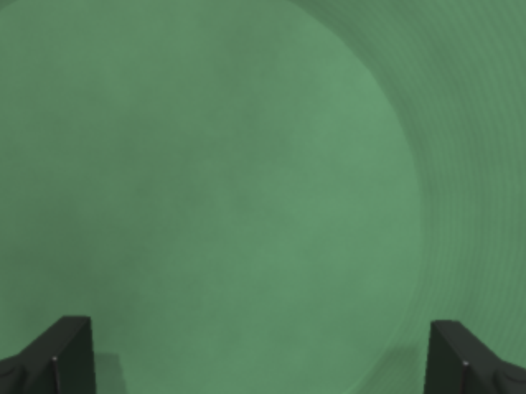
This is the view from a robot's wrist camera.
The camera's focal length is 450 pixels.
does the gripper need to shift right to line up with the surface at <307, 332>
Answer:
yep
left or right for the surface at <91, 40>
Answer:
That's left.
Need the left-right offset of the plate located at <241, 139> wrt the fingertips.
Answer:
It comes to 0.2 in left.
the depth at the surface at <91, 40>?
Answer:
Approximately 4.3 in.
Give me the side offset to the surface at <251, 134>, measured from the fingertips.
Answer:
0.1 in left to line up with the surface at <251, 134>.
